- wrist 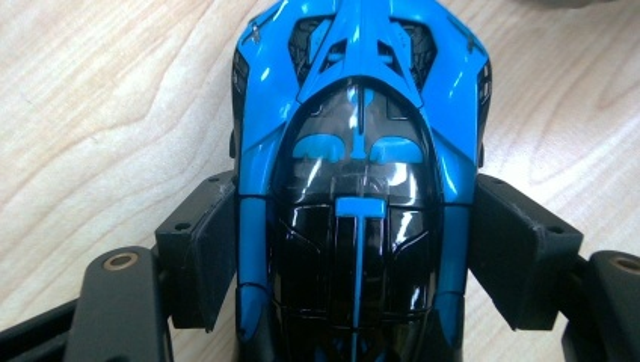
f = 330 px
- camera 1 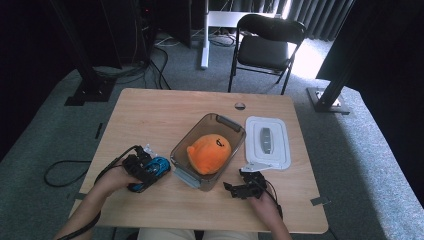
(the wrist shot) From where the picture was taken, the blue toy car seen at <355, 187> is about 7 cm away.
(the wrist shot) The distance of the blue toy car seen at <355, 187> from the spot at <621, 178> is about 11 cm.
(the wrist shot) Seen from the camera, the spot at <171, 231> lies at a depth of 6 cm.
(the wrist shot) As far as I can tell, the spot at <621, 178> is 12 cm from the camera.
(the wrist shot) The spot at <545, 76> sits 12 cm from the camera.
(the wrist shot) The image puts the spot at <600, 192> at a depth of 12 cm.
